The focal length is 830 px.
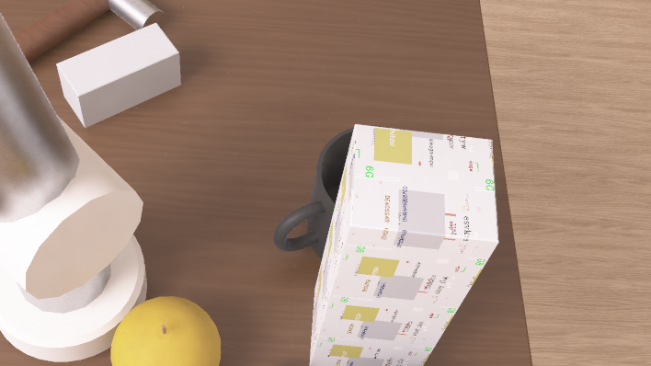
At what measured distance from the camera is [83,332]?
0.555m

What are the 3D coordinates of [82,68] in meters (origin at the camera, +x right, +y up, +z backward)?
(-0.193, 0.091, -0.659)

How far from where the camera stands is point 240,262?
634 millimetres

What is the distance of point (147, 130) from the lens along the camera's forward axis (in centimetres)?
68.8

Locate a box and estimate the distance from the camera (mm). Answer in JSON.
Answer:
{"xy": [401, 248], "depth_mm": 433}

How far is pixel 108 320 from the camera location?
22.10 inches

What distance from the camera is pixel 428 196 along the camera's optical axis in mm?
430

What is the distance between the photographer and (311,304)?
0.622m

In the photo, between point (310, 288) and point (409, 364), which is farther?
point (310, 288)

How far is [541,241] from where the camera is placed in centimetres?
154.3

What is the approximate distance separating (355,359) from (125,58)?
303 mm

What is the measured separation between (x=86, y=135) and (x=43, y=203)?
0.246 meters

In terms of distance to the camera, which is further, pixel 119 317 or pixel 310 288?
pixel 310 288

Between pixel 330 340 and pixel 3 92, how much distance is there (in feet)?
0.896

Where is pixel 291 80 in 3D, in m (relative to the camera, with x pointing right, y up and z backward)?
(-0.030, 0.090, -0.733)

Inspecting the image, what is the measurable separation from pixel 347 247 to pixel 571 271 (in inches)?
46.16

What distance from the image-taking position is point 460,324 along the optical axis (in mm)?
628
